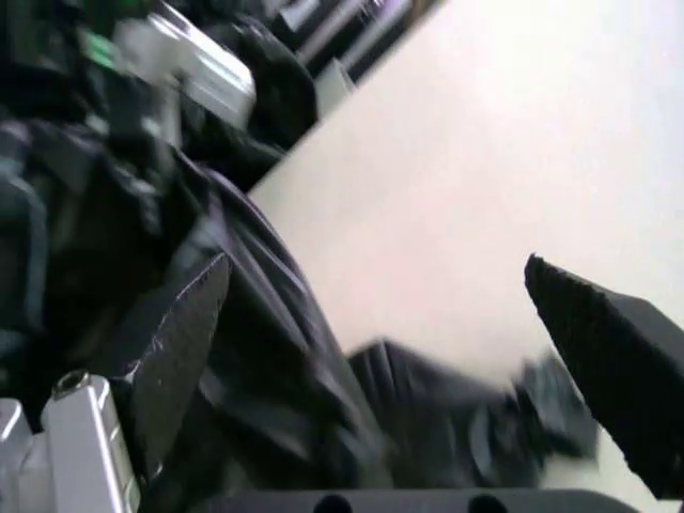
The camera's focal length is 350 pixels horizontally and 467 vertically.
distance camera the spot at (x=332, y=92)
Answer:
about 102.1 centimeters
Camera-to-spot at (x=441, y=459) range?
Answer:
about 37.3 centimeters
How far is it from the spot at (x=332, y=92) over to the spot at (x=439, y=314)?
Answer:
about 72.0 centimeters
